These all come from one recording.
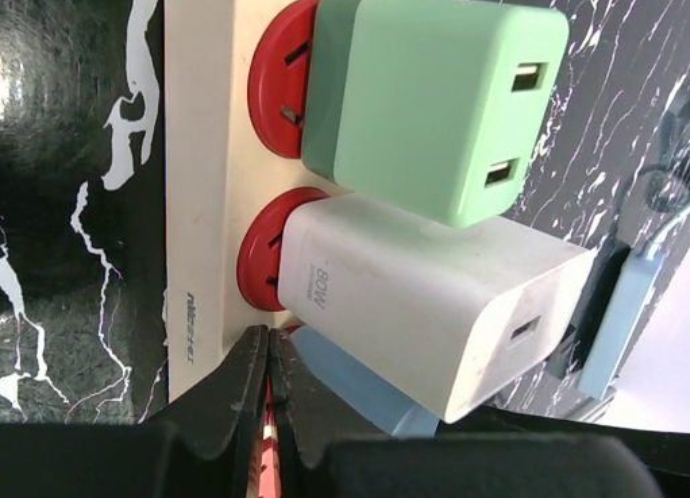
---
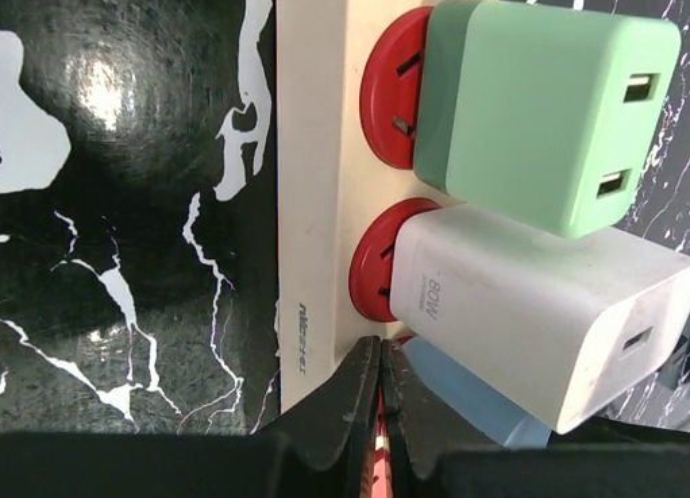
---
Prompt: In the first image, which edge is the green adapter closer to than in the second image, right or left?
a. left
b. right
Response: a

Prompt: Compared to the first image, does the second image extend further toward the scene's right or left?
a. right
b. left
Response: b

